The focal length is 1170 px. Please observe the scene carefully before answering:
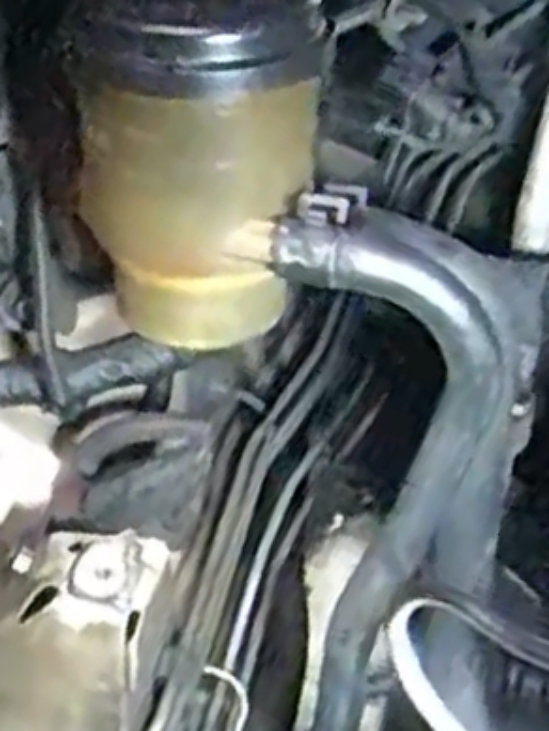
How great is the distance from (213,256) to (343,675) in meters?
0.177

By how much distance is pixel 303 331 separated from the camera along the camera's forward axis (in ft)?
2.147

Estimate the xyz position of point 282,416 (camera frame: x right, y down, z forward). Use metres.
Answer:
(0.003, 0.024, 0.572)

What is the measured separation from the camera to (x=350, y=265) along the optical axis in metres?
0.368

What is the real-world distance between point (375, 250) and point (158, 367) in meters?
0.177

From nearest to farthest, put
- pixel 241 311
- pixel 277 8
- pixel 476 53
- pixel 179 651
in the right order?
pixel 277 8, pixel 241 311, pixel 179 651, pixel 476 53

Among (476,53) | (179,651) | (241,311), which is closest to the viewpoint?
(241,311)

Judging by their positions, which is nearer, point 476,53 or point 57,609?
point 57,609

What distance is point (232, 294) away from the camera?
0.392 m

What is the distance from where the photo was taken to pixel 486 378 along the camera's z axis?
38.6cm

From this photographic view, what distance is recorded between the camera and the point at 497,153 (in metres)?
0.567

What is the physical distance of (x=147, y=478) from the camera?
1.567 feet

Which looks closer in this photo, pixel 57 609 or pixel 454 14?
pixel 57 609

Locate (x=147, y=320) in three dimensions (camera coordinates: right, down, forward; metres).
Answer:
(-0.045, -0.016, 0.409)

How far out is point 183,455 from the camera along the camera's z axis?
18.57 inches

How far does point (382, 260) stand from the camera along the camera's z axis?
36.8 centimetres

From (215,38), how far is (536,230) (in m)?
0.220

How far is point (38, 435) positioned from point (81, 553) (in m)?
0.092

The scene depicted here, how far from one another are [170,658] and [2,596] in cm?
7.0

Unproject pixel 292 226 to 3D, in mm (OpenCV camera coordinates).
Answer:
(6, -44, 369)

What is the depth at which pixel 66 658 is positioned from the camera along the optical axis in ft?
1.431

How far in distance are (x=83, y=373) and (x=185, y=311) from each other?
109 mm

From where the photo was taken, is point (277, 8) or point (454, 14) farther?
point (454, 14)
